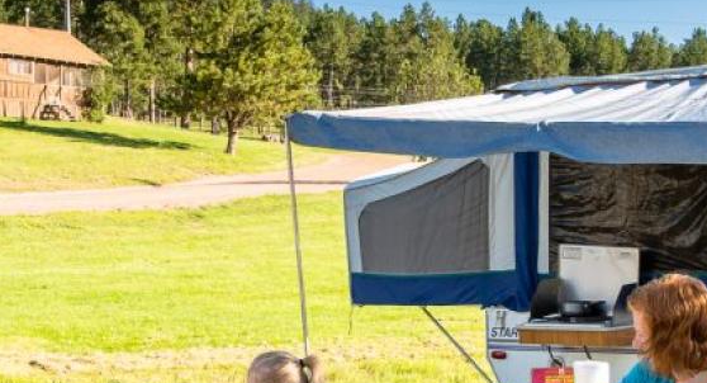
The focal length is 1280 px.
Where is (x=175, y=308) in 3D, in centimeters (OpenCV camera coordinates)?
(-199, 131, 1428)

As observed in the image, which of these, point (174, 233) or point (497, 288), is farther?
point (174, 233)

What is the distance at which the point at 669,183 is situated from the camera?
6.77 metres

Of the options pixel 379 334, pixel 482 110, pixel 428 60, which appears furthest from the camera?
pixel 428 60

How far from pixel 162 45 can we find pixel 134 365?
36.9 m

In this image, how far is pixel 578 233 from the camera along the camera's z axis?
23.0 feet

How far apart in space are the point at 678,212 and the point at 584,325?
0.87 meters

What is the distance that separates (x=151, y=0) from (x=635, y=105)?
41.6 metres

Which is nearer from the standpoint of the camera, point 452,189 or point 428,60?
point 452,189

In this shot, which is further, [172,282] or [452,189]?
[172,282]

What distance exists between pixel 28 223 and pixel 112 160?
937 centimetres

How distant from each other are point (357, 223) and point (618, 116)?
8.88 feet

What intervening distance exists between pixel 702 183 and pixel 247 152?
3026 centimetres

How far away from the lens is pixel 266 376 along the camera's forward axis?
132 inches

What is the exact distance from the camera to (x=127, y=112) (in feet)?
160

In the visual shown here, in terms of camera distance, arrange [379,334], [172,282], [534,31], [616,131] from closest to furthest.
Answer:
[616,131] → [379,334] → [172,282] → [534,31]

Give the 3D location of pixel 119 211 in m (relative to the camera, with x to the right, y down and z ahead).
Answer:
(-4.26, 0.36, 23.37)

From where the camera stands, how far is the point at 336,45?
61512mm

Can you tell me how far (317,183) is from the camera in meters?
31.2

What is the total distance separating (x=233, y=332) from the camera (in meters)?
12.5

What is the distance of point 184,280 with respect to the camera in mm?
16685

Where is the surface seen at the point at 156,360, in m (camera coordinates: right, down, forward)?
(-1.65, 1.42, 10.69)

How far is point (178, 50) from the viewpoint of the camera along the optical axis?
46850mm
